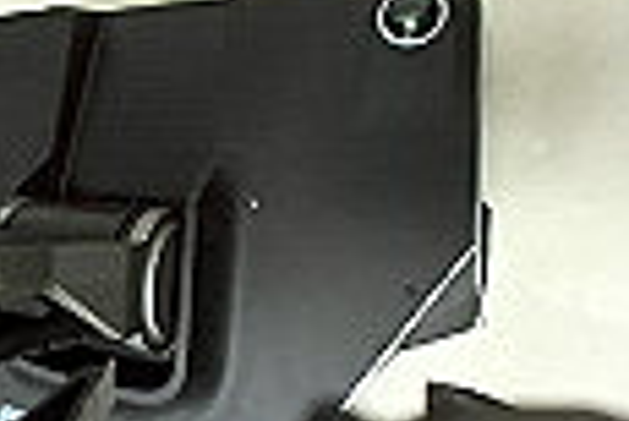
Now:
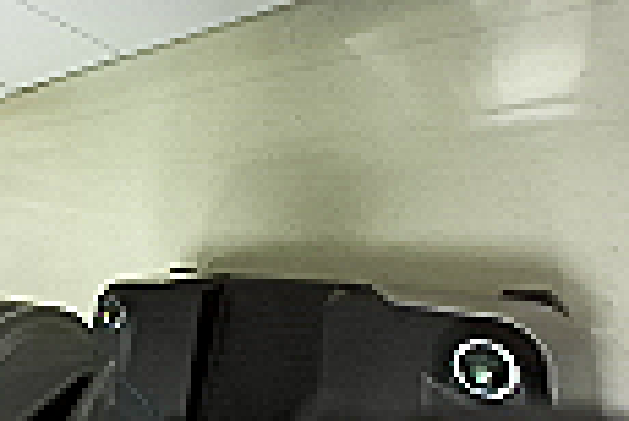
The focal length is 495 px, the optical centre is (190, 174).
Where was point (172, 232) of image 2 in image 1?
hidden
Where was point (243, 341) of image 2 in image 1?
[125, 70]
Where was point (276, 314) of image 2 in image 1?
[166, 34]
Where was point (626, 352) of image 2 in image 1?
[509, 79]
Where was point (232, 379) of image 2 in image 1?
[111, 112]
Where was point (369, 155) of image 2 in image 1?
out of view
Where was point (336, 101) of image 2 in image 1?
out of view
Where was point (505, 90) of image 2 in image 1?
out of view
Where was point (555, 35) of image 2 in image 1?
out of view
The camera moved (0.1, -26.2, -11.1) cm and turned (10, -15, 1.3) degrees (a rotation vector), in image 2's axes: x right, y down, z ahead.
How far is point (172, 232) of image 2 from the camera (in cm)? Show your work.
Same point in image 1: hidden, so can't triangulate
Depth ≈ 114.8 cm
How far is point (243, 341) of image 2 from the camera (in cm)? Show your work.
Same point in image 1: (125, 70)
Lens distortion: small
With the camera's turn undone = (125, 70) rotated by (-10, 15, -1.3) degrees = (254, 158)
Disparity in y = 158 − 341 = -183 px
Pixels from centre = 158 − 174 = -16 px
Depth = (focal length × move down − pixels from centre × move ahead) / disparity = (495 × (-26.2) − (-16) × (-11.1)) / (-183) = (-12969 − 177.6) / (-183) = -13146.6 / (-183) = 71.8 cm
